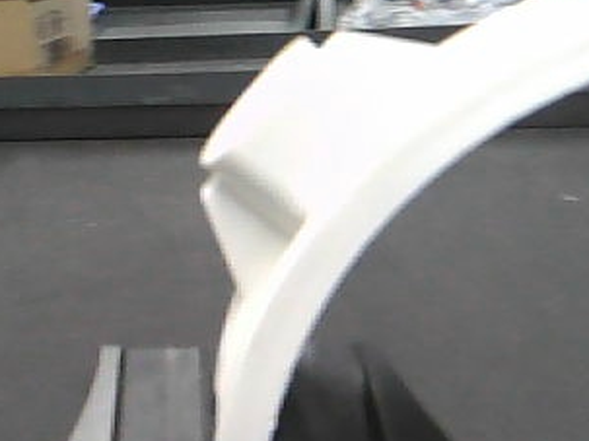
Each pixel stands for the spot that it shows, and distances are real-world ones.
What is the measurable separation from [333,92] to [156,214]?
31.36 inches

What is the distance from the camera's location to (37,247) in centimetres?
83.4

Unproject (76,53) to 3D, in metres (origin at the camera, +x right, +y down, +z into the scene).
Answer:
(-0.270, -0.207, 1.171)

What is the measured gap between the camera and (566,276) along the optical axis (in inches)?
29.92

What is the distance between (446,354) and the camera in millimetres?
676

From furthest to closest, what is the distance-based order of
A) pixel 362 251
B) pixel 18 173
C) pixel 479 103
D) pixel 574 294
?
pixel 18 173 → pixel 362 251 → pixel 574 294 → pixel 479 103

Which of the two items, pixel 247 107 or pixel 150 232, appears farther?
pixel 150 232

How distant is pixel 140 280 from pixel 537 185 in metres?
0.38

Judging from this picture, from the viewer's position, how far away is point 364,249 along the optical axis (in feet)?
2.65

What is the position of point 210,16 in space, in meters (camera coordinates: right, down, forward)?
(-0.156, -0.382, 1.774)

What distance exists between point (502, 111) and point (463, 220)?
2.547 feet

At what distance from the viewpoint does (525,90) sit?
81mm

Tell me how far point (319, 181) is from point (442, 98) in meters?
0.01

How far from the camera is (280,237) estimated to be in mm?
94

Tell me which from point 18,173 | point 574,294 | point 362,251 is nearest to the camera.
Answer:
point 574,294

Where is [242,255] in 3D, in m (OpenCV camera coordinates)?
(-0.005, 0.004, 0.100)

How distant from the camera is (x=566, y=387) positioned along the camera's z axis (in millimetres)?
640

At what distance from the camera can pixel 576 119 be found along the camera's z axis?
1.01 metres

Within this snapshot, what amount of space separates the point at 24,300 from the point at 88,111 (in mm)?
330

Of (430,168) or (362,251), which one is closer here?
(430,168)

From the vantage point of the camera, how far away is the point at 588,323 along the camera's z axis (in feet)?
2.31

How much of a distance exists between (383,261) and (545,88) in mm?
710
